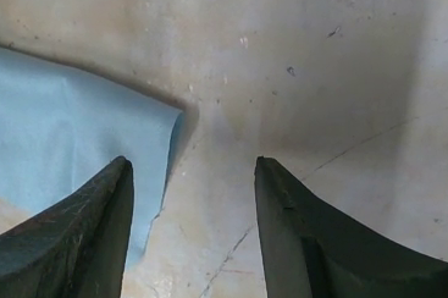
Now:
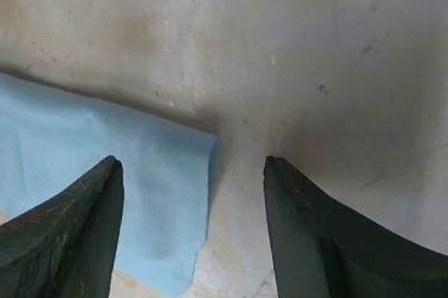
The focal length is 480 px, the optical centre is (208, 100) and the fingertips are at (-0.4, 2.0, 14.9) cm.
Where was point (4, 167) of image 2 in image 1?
out of view
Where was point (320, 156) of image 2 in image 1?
[287, 135]
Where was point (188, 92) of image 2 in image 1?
[165, 71]
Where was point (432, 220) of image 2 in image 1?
[385, 196]
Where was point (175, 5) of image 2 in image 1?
out of view
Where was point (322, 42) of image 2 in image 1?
[292, 26]
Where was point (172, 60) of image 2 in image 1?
[151, 40]
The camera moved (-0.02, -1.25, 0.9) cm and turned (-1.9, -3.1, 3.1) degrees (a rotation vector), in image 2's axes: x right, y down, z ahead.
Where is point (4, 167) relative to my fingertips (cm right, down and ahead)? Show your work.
Match in image 1: out of view, so can't triangulate
Depth by eye ≈ 21.3 cm
Right of the camera = (x - centre x) * depth / focal length = (4 - 208) * 21.3 / 480 = -9.1 cm
Down from the camera = (y - centre y) * depth / focal length = (167 - 100) * 21.3 / 480 = 3.0 cm
From the fingertips = (right, down, depth) - fingertips = (-9.1, 3.0, 21.3) - (-0.4, 2.0, 14.9) = (-8.7, 1.0, 6.4) cm
Between the fingers? no
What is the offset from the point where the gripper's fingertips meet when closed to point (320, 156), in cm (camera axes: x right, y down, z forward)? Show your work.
Match in image 1: (287, 135)
Lens distortion: small
Without the rotation = (287, 135) rotated by (1.9, 3.1, -3.1) degrees = (315, 114)
Shift in y = 114 - 156 = -42 px
Pixels from centre = 114 - 100 = 14 px
Depth = (focal length * move down - pixels from centre * move ahead) / shift = (480 * (-1.25) - 14 * 0.9) / (-42) = (-600 - 12.6) / (-42) = -612.6 / (-42) = 14.6 cm
Right of the camera = (x - centre x) * depth / focal length = (320 - 208) * 14.6 / 480 = 3.4 cm
Down from the camera = (y - centre y) * depth / focal length = (156 - 100) * 14.6 / 480 = 1.7 cm
From the fingertips = (right, down, depth) - fingertips = (3.4, 1.7, 14.6) - (-0.4, 2.0, 14.9) = (3.8, -0.3, -0.3) cm
Between the fingers? maybe
